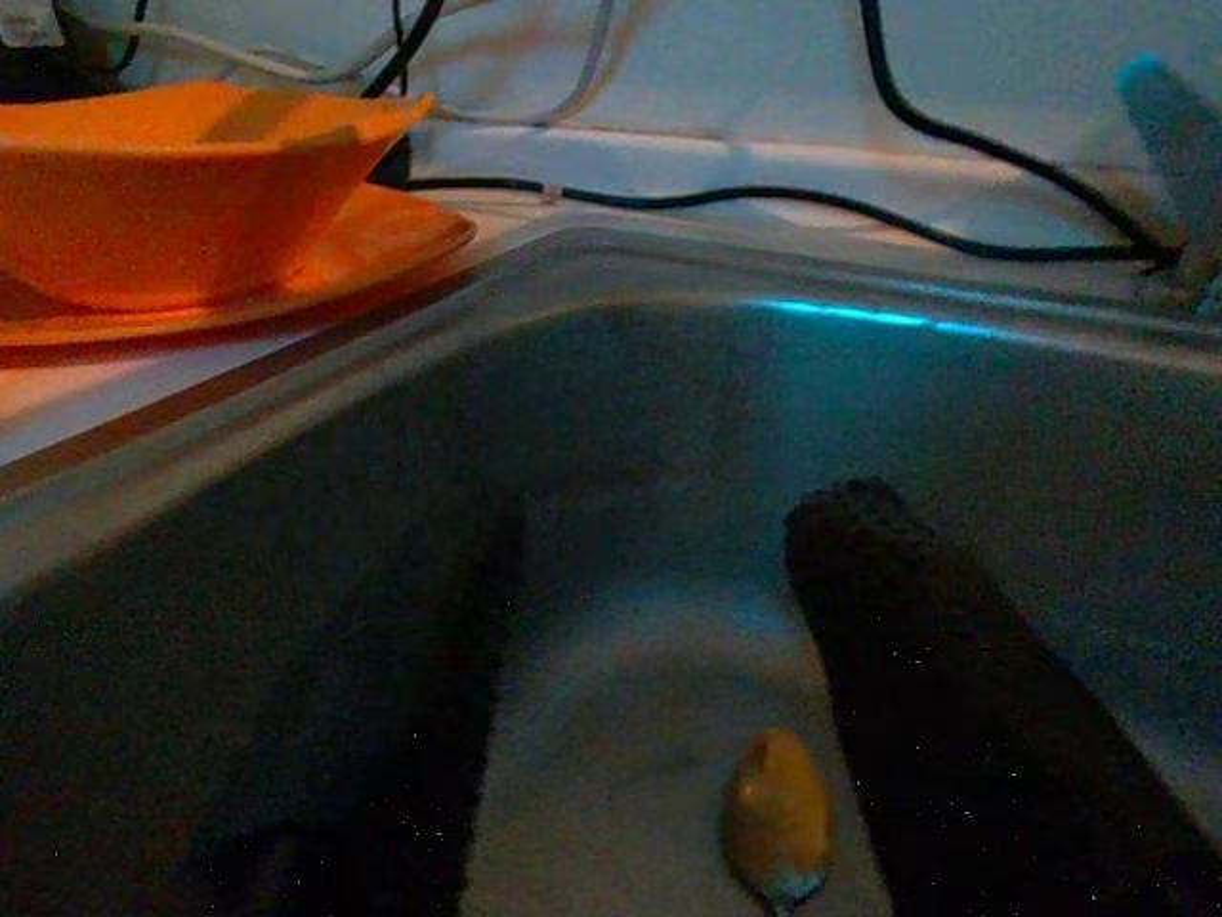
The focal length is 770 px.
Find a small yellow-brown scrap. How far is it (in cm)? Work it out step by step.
Pixel: (778, 812)
Opposite edges: (720, 822), (833, 822)
Apparent span = 833 - 720 = 113 px
True span: about 4.3 cm
Distance = focal length * true span / apparent span = 770 * 4.3 / 113 = 29.3 cm
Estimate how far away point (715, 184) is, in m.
0.380
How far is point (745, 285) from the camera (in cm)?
30.7
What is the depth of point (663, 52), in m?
0.365
